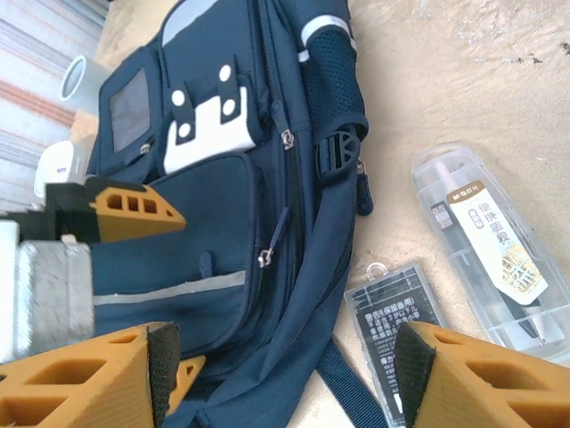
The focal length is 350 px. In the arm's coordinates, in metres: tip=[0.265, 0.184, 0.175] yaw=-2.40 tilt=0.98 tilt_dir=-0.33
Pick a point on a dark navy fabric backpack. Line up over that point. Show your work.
Dark navy fabric backpack: pixel (234, 113)
Where the gripper would land: (437, 344)
Error right in the picture: about -0.112 m
Error up in the picture: about 0.174 m
Picture right, in the arm's axes = (cos(yaw), sin(yaw)) = (cos(-2.40), sin(-2.40)) = (-0.737, -0.675)
Picture up, in the arm's axes = (-sin(yaw), cos(yaw)) = (0.675, -0.737)
Move = error right * picture right + error up * picture up = -0.112 * (-0.737, -0.675) + 0.174 * (0.675, -0.737) = (0.200, -0.053) m
New position = tip + move = (0.265, 0.184) + (0.200, -0.053) = (0.465, 0.131) m
Distance to move = sqrt(0.200^2 + (-0.053)^2) = 0.207 m
Already lined up (within 0.02 m)? 0.207 >= 0.02, so no
